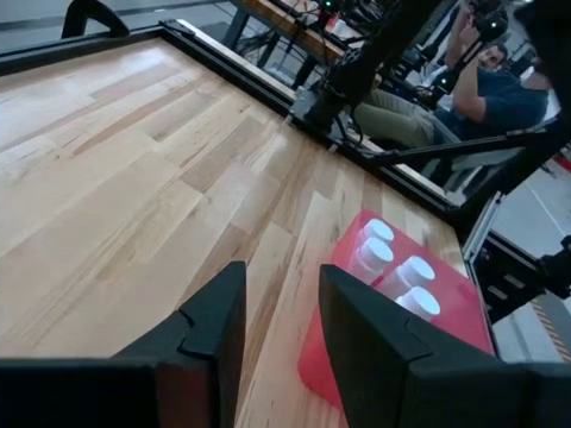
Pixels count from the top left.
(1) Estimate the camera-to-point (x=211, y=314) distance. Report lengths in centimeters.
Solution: 7.3 centimetres.
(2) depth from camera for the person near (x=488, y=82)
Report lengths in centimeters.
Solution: 213.7 centimetres.
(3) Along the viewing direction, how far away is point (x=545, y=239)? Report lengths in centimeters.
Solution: 335.5 centimetres.
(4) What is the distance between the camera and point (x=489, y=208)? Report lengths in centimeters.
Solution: 79.8 centimetres.
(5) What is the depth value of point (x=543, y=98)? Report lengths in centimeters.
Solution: 210.5 centimetres.
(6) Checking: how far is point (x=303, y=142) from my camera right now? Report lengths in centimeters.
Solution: 75.8 centimetres.
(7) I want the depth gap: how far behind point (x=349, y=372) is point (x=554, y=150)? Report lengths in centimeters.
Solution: 65.4 centimetres.
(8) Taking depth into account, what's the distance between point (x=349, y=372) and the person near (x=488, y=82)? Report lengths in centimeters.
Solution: 242.4 centimetres.
